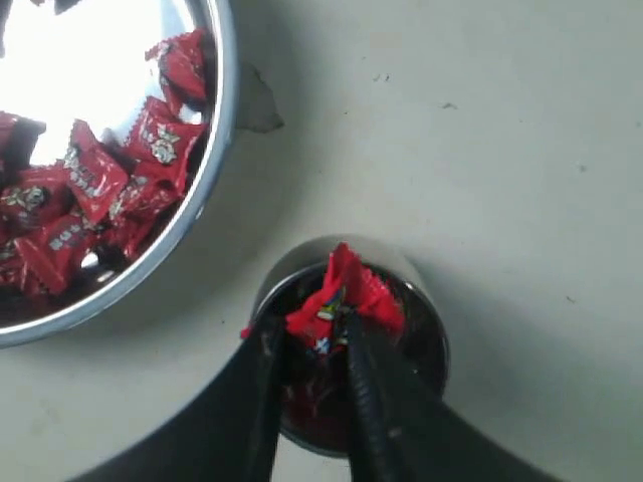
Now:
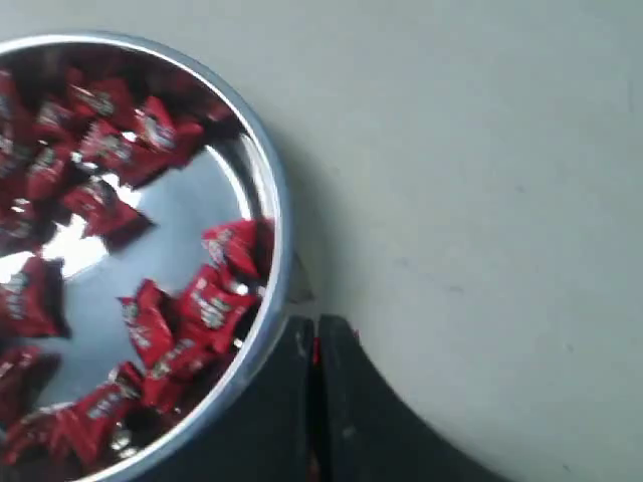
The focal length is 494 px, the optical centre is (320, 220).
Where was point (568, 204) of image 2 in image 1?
out of view
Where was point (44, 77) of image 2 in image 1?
out of view
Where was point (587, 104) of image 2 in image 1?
out of view
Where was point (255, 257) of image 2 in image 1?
[204, 79]
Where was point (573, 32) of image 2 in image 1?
out of view
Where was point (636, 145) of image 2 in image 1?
out of view
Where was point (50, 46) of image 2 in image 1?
out of view
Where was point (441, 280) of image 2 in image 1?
[429, 99]
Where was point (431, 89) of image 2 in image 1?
out of view
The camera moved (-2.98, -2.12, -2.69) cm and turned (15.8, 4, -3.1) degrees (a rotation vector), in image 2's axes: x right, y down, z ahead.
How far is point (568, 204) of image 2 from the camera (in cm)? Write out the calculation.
Match in image 1: out of view, so can't triangulate
Depth by eye ≈ 28.2 cm
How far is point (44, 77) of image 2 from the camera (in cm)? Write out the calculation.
Match in image 1: out of view, so can't triangulate
Depth by eye ≈ 27.1 cm
